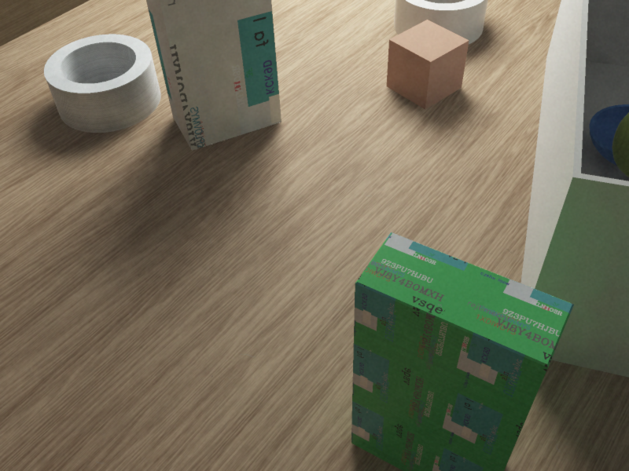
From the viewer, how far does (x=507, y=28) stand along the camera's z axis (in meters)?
0.783

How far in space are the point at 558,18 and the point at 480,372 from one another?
0.499 meters

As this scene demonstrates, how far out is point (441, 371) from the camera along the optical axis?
1.067ft

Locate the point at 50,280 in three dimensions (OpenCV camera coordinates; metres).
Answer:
(-0.214, 0.037, 0.541)

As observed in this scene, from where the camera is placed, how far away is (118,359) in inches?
19.21

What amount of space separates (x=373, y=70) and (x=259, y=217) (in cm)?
25.1

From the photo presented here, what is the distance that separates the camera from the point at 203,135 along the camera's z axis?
25.21 inches

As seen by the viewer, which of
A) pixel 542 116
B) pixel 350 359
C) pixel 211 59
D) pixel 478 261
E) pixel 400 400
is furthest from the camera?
pixel 542 116

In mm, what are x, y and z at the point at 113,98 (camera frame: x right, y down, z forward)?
(-195, -133, 647)

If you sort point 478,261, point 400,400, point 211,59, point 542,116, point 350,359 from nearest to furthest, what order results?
point 400,400
point 350,359
point 478,261
point 211,59
point 542,116

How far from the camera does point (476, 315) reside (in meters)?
0.299

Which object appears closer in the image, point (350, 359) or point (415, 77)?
point (350, 359)

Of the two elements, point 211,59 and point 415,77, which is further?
point 415,77

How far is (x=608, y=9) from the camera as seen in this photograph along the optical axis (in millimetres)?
680

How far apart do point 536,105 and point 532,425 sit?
36.1cm

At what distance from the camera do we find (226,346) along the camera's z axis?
0.492 m

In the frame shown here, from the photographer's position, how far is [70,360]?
1.602 ft

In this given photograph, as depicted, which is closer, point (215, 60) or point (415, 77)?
point (215, 60)

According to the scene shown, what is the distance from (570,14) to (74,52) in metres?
0.482

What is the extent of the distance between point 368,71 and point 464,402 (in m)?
0.479

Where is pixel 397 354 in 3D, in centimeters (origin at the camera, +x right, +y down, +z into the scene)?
(4.2, 6.0, 33.6)

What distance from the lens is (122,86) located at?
2.113 ft

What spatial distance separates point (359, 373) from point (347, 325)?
0.436 ft
